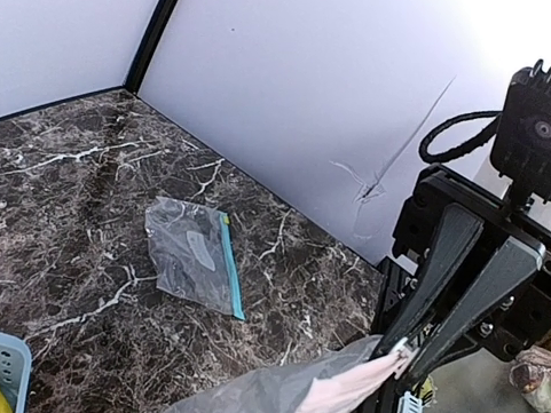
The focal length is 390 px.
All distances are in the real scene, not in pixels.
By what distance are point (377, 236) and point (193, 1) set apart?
661mm

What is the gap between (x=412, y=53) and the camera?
676 mm

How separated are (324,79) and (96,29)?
46.2cm

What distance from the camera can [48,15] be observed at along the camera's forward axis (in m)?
0.530

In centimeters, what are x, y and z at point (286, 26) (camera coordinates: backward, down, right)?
(-73.9, -36.3, 2.4)

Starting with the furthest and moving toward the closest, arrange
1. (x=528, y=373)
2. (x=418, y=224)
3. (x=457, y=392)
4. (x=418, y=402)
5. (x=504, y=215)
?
(x=528, y=373)
(x=457, y=392)
(x=418, y=402)
(x=418, y=224)
(x=504, y=215)

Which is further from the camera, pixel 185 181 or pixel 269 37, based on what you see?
pixel 269 37

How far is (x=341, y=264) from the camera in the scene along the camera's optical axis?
735mm

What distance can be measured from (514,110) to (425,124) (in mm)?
639

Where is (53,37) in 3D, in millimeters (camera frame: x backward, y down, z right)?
(-571, -303, -386)

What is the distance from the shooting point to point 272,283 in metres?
0.596

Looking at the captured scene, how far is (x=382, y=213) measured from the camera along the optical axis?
816mm

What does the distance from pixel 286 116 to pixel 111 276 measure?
0.506 metres

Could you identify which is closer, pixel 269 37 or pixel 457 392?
pixel 457 392

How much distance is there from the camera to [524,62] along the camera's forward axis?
1.977 feet

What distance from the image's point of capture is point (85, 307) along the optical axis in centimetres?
39.7

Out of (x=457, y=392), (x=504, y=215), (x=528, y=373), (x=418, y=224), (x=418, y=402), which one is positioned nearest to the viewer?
(x=504, y=215)

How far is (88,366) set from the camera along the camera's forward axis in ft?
1.137

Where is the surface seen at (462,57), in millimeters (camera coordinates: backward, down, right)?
(-645, -281, 348)

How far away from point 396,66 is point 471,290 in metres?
0.647

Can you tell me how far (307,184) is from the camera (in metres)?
0.850

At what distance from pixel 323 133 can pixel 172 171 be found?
31.6cm

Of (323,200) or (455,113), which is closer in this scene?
(455,113)
